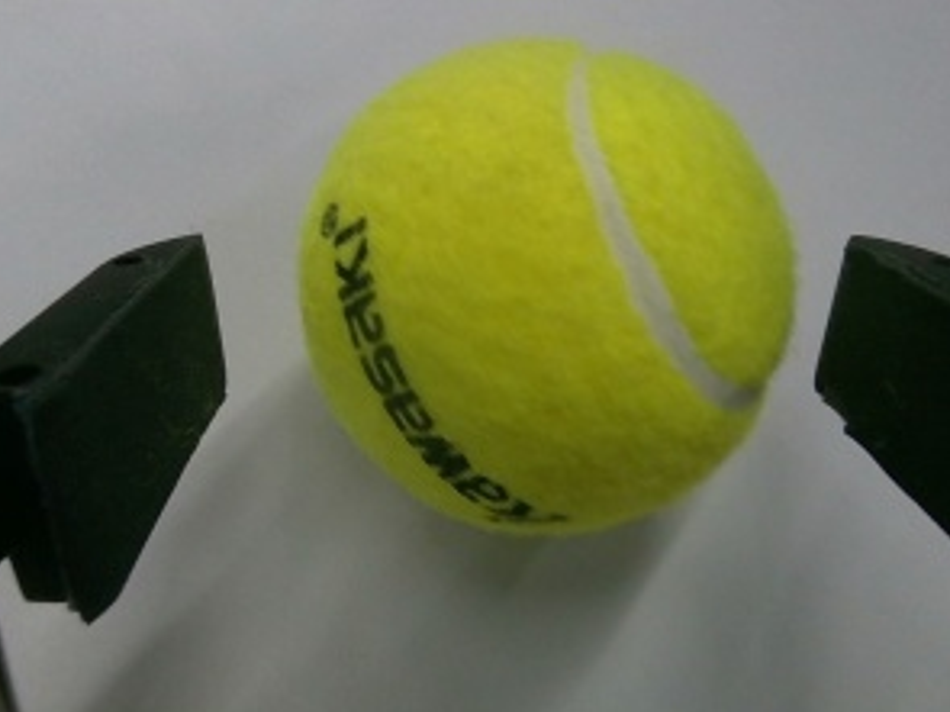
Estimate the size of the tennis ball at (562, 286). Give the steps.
Actual span ≈ 5.8 cm
Endpoints: (301, 286), (793, 286)
Span in pixels = 793 − 301 = 492 px
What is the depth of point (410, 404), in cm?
7.5
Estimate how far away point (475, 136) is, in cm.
7.2
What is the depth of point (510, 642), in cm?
10.7
